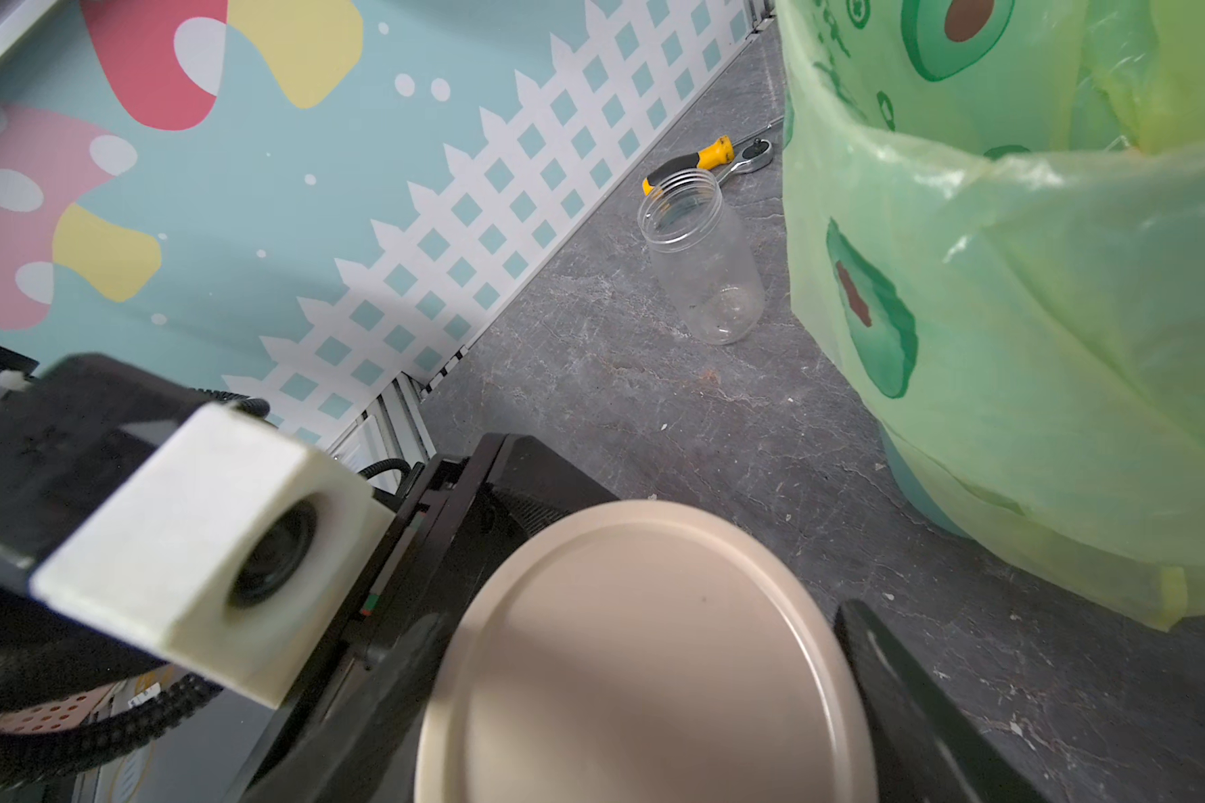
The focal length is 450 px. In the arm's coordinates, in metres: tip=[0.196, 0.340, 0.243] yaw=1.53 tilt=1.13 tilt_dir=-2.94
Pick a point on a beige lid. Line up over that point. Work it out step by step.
Beige lid: at (644, 674)
Going straight down, the gripper lands at: (634, 652)
Gap right in the picture ~ 0.009 m
Gap up in the picture ~ -0.006 m
Picture right, in the arm's axes = (cos(yaw), sin(yaw)) = (cos(1.53), sin(1.53)) = (0.041, 0.999)
Picture up, in the arm's axes = (-sin(yaw), cos(yaw)) = (-0.999, 0.041)
Move = gap right * picture right + gap up * picture up = 0.009 * (0.041, 0.999) + (-0.006) * (-0.999, 0.041) = (0.006, 0.009) m
Goal = tip + move = (0.196, 0.340) + (0.006, 0.009) = (0.202, 0.349) m
Distance to move = sqrt(0.006**2 + 0.009**2) = 0.011 m
Lined up before the move (within 0.02 m)? 0.011 < 0.02, so yes
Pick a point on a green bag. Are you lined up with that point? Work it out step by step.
Green bag: at (1045, 306)
Going straight down, the gripper lands at: (634, 652)
Gap right in the picture ~ 0.089 m
Gap up in the picture ~ 0.049 m
Picture right, in the arm's axes = (cos(yaw), sin(yaw)) = (cos(1.53), sin(1.53)) = (0.041, 0.999)
Picture up, in the arm's axes = (-sin(yaw), cos(yaw)) = (-0.999, 0.041)
Move = gap right * picture right + gap up * picture up = 0.089 * (0.041, 0.999) + 0.049 * (-0.999, 0.041) = (-0.045, 0.091) m
Goal = tip + move = (0.196, 0.340) + (-0.045, 0.091) = (0.151, 0.431) m
Distance to move = sqrt((-0.045)**2 + 0.091**2) = 0.102 m
Lined up (within 0.02 m)? 0.102 >= 0.02, so no
